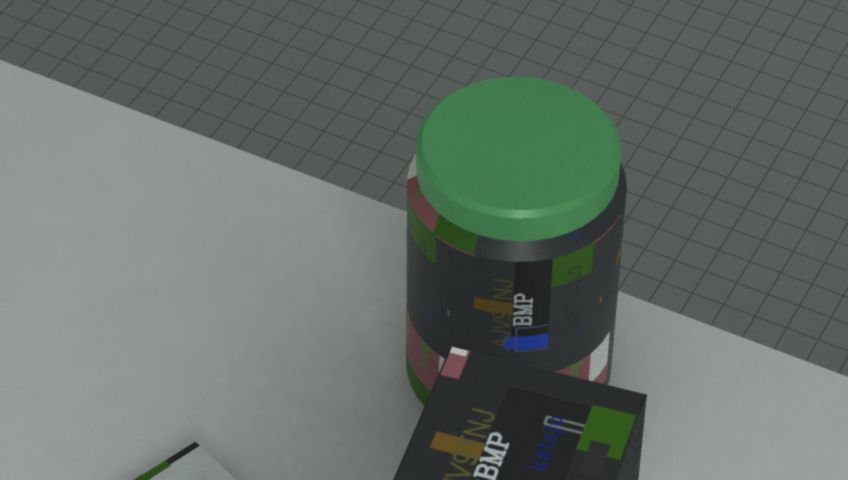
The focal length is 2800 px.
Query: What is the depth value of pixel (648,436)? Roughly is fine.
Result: The z-distance from the camera to pixel (648,436) is 1035mm.
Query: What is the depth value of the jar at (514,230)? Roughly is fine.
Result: The z-distance from the camera to the jar at (514,230) is 952mm.
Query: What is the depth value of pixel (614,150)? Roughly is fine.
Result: The z-distance from the camera to pixel (614,150) is 968mm.
